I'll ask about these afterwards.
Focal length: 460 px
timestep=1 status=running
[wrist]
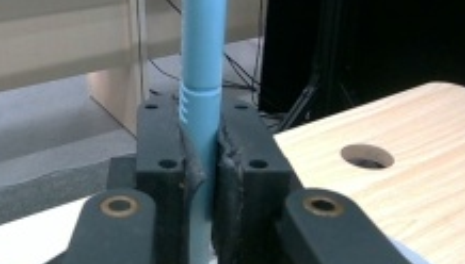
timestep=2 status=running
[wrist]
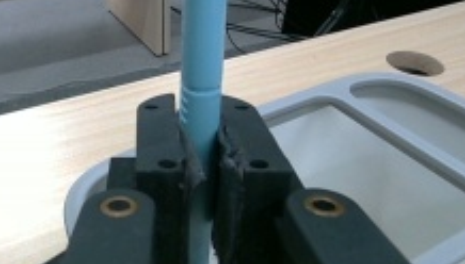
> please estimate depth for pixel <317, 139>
19.3 centimeters
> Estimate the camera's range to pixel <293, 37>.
163.3 centimeters
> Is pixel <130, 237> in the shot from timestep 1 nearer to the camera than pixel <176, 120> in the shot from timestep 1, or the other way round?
Pixel <130, 237> in the shot from timestep 1
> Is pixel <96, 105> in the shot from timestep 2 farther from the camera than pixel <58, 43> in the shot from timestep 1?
No
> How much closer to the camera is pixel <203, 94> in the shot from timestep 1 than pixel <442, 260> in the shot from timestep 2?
4.0 centimeters
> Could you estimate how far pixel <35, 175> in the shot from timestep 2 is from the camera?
29.0 centimeters
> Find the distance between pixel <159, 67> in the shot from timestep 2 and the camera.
174.5 centimeters
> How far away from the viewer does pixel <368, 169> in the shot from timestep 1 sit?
47.4 centimeters
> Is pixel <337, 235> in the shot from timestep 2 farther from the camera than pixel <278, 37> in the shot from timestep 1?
No
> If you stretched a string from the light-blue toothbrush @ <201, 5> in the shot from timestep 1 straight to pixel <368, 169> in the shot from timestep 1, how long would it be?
41.9 centimeters
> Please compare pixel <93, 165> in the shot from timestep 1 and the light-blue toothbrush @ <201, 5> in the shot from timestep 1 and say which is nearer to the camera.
The light-blue toothbrush @ <201, 5> in the shot from timestep 1
